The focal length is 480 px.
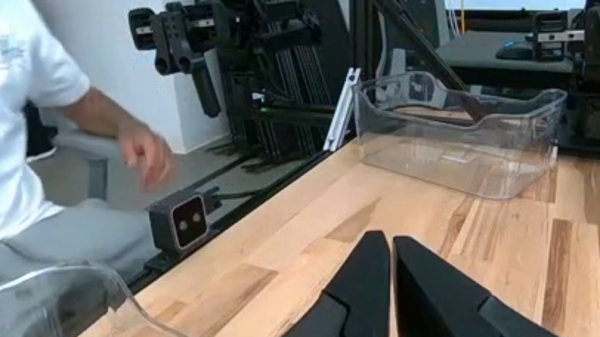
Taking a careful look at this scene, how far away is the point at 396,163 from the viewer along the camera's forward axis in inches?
24.59

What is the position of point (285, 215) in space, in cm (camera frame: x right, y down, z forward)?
(-1.4, 5.1, 53.3)

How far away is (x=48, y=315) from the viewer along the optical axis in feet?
1.307

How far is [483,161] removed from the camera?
1.744ft

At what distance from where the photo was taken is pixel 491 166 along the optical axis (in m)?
0.526

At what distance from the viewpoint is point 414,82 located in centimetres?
72.1

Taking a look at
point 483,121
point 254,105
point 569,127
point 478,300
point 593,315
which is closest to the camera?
point 478,300

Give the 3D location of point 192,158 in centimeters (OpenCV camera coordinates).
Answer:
(-66.1, -6.1, 310.4)

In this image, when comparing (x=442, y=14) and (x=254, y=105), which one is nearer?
(x=254, y=105)

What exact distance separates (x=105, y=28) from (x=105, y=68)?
0.254 meters

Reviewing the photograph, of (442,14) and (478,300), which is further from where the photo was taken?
(442,14)

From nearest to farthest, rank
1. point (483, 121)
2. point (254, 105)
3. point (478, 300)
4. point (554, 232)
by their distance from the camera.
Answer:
point (478, 300) → point (554, 232) → point (483, 121) → point (254, 105)

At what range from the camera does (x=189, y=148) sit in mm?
3177

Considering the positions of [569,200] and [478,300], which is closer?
[478,300]

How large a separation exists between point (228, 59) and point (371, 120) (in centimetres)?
36.4

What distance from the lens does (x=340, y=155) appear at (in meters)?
0.698

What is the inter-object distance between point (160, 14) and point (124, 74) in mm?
2568

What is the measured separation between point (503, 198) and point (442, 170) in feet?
0.263

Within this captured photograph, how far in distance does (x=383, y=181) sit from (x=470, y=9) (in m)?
2.673

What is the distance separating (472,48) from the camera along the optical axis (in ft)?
3.955

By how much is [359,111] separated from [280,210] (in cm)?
19.4

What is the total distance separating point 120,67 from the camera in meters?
3.128

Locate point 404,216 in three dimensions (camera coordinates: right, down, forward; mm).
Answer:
(114, 52, 512)
